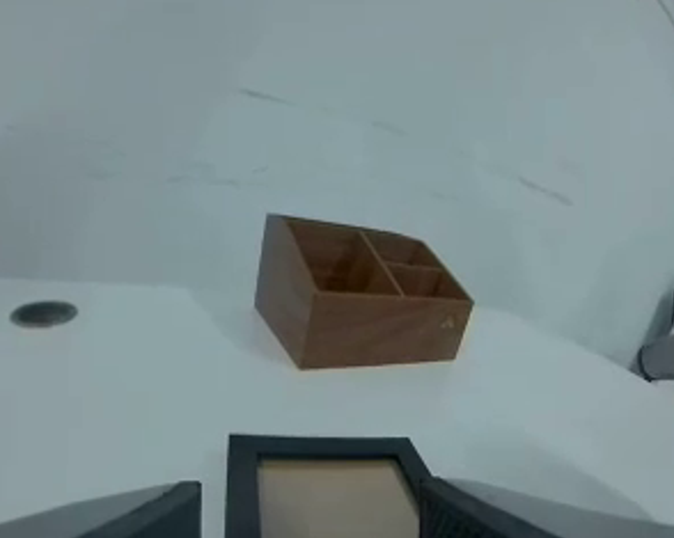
- Guess how far point (576, 335) is from the lens. (in inches) Just the number.
= 50.0
- From this vantage point, how far off is point (202, 209)? (in inches) Just the number.
= 23.8
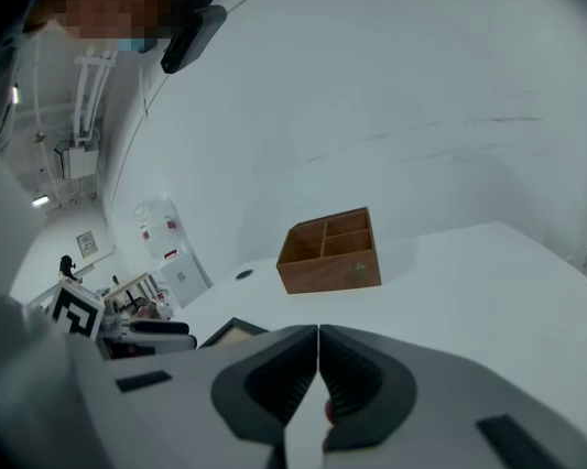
- Guess how far point (188, 300) is from the lens. (in inches) Just the number.
= 44.1
- From this vantage point, how far off is point (417, 150)? (in inches) Just the number.
= 17.6
